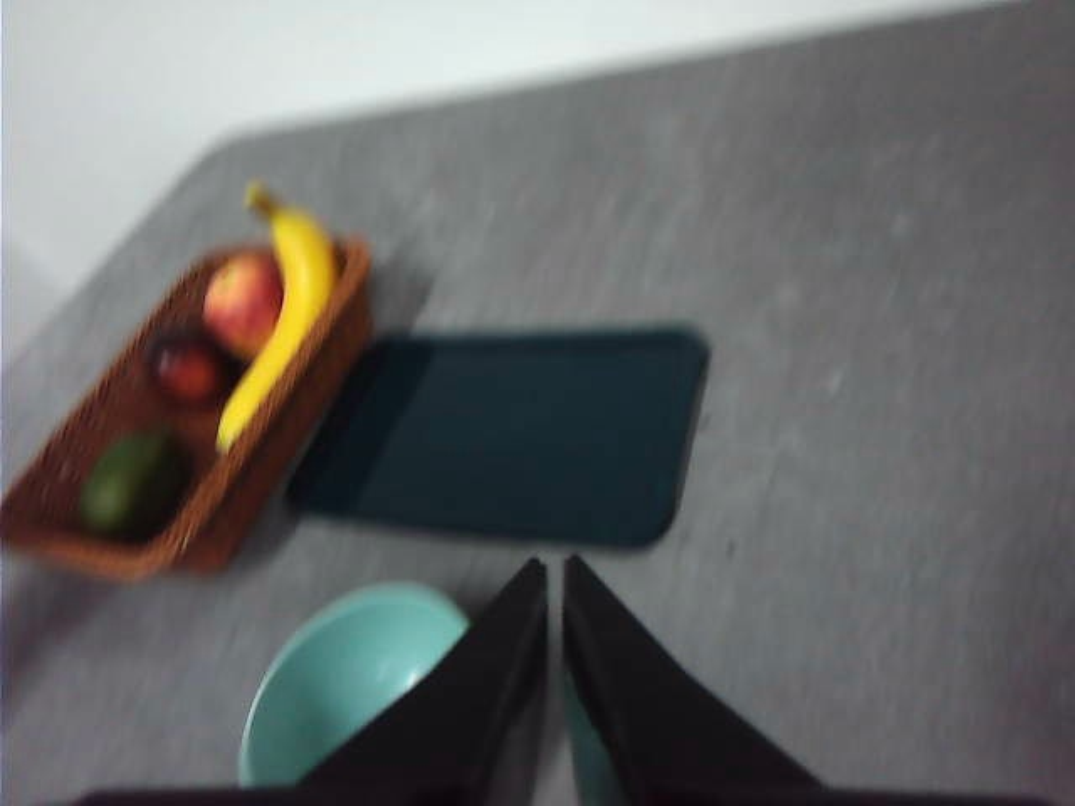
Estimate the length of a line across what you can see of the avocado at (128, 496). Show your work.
Actual size ≈ 7.7 cm
Opposite edges: (110, 534), (163, 429)
Apparent size = sqrt((163 - 110)^2 + (534 - 429)^2) = 118 px
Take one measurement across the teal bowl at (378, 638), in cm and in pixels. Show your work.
Actual size ≈ 11.0 cm
Opposite edges: (241, 751), (436, 592)
Apparent size = sqrt((436 - 241)^2 + (751 - 592)^2) = 252 px
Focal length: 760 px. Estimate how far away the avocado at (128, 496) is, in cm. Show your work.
Depth = focal length * actual size / apparent size = 760 * 7.7 / 118 = 49.6 cm
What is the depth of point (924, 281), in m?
0.44
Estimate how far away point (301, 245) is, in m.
0.55
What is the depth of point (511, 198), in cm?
64.8
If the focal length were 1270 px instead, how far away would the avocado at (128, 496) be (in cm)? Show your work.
Depth = focal length * actual size / apparent size = 1270 * 7.7 / 118 = 82.9 cm
